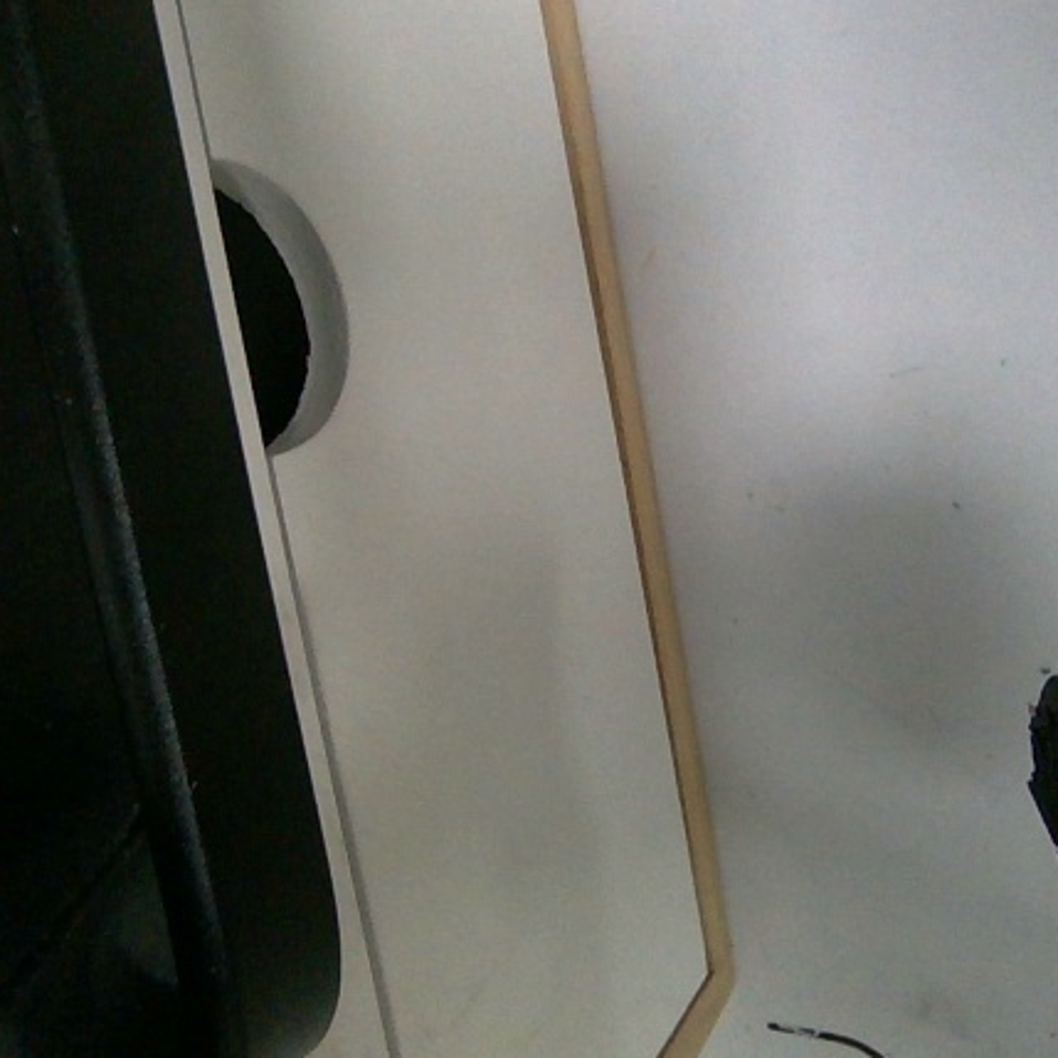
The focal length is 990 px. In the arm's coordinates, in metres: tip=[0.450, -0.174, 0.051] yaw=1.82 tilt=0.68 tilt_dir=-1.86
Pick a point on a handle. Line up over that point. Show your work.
Handle: pixel (1, 494)
Going straight down, the gripper lands at: (896, 495)
Offset right in the picture ≈ -0.032 m
Offset up in the picture ≈ 0.023 m
Picture right, in the arm's axes = (cos(yaw), sin(yaw)) = (cos(1.82), sin(1.82)) = (-0.247, 0.969)
Picture up, in the arm's axes = (-sin(yaw), cos(yaw)) = (-0.969, -0.247)
Move = offset right * picture right + offset up * picture up = -0.032 * (-0.247, 0.969) + 0.023 * (-0.969, -0.247) = (-0.014, -0.037) m
New position = tip + move = (0.450, -0.174) + (-0.014, -0.037) = (0.436, -0.211) m
Distance to move = sqrt((-0.014)^2 + (-0.037)^2) = 0.040 m
Lined up before moving (within 0.02 m)? 0.040 >= 0.02, so no
